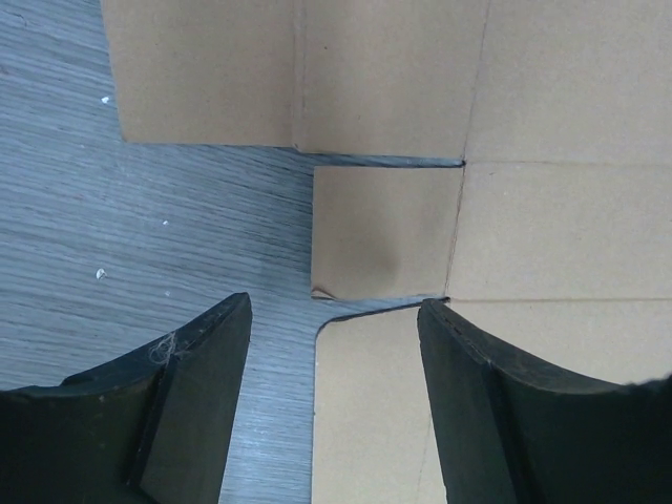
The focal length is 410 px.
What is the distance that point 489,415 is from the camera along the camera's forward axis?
0.08 meters

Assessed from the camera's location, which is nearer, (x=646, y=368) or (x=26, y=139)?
(x=26, y=139)

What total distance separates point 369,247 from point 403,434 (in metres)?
0.11

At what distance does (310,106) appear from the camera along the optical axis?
144mm

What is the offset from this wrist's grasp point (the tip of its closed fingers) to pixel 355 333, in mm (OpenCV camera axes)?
(11, 18, 33)

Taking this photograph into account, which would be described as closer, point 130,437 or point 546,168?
point 130,437

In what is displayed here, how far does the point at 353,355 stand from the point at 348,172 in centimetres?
8.3

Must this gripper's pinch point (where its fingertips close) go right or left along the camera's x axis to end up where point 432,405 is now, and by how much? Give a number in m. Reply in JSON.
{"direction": "right", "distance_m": 0.032}

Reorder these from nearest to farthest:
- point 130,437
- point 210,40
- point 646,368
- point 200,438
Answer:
point 130,437, point 200,438, point 210,40, point 646,368

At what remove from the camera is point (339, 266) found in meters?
0.17

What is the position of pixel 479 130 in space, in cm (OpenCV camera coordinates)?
(5.3, -4.6, 15.3)

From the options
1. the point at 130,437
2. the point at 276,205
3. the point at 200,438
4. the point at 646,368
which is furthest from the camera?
the point at 646,368

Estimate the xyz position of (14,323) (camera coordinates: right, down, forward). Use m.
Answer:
(-0.131, 0.028, 0.165)

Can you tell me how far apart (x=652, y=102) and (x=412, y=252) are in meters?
0.11

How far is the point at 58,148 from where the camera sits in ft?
0.46

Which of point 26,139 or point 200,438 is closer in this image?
point 200,438

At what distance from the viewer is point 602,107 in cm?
15.4

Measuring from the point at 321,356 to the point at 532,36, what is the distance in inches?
5.90

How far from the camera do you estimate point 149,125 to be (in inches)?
5.56

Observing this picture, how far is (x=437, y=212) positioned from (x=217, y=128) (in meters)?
0.09

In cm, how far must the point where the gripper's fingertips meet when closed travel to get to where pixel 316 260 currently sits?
2.3

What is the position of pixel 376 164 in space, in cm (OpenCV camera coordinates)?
(1.5, -3.3, 15.4)

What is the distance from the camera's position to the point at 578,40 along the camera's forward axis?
144 millimetres

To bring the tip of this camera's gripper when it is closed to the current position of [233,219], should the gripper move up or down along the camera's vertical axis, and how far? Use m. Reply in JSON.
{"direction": "up", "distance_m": 0.030}

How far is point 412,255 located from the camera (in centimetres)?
17.0

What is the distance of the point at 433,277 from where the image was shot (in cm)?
17.5

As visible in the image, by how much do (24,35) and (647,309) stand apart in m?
0.27
